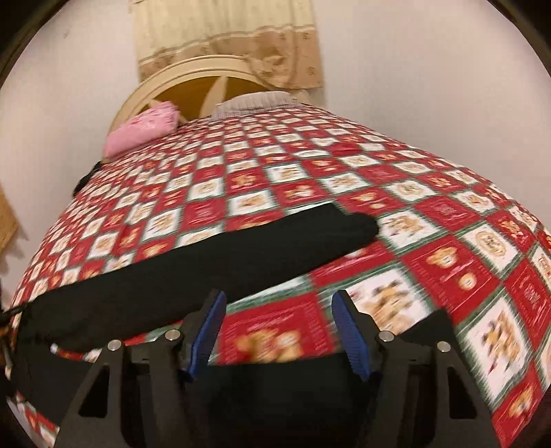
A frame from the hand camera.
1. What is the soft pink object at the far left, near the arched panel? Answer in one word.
Pillow
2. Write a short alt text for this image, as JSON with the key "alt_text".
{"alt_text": "Robot gripper facing a bed with a red patterned cover, black cloth and an arched headboard"}
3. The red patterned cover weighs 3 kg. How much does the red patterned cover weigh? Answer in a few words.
3 kg
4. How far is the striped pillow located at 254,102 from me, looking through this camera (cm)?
120.3 centimetres
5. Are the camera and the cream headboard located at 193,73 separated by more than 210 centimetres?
no
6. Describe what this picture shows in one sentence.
A bed with a red and cream patterned cover and black cloth laid across it stands in a pale room, with two black gripper fingers in the foreground.
